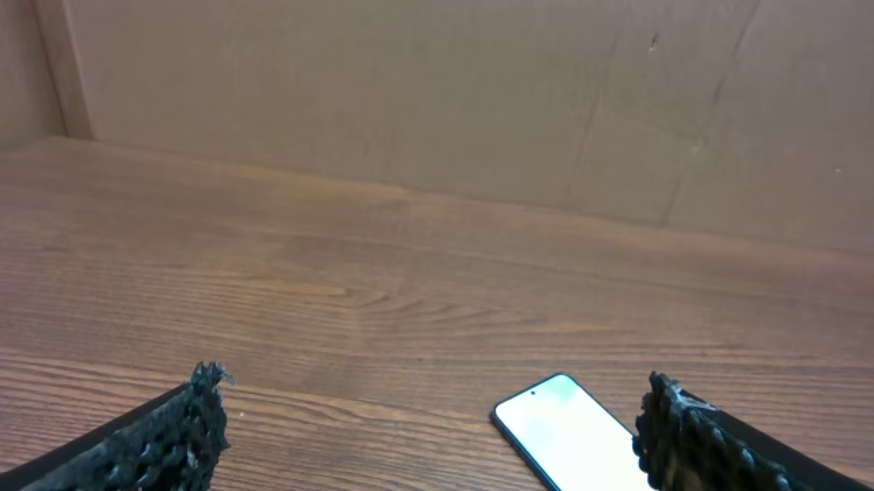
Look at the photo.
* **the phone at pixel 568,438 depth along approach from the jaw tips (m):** 0.132
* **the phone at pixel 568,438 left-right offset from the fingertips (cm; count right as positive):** 8.5
